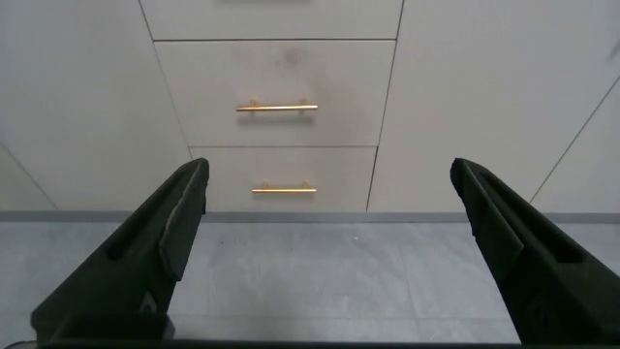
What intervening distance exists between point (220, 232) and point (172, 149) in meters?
0.289

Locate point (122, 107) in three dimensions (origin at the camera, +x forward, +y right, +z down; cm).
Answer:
(63.1, -37.2, -13.2)

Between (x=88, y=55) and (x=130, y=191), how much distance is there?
370 mm

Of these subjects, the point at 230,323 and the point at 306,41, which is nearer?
the point at 306,41

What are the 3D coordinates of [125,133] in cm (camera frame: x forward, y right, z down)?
(67.9, -39.4, -8.6)

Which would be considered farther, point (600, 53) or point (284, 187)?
point (284, 187)

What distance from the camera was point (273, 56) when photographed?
21.94 inches

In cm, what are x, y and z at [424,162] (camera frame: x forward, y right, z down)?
(74.1, 26.9, -2.5)

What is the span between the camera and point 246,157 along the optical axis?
724mm

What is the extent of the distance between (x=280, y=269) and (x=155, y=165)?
39.6 cm

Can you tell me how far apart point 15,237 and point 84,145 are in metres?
0.463

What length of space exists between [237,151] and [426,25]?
1.464ft

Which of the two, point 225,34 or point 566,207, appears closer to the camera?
point 225,34

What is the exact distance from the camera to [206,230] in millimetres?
901

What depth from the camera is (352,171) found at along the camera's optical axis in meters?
0.759

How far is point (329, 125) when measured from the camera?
66.2cm

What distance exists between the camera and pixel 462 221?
924 millimetres

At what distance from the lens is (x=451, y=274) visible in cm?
80.2

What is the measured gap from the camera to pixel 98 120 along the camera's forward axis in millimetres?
655

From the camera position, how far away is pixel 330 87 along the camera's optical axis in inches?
23.60

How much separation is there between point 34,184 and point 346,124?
79.8cm
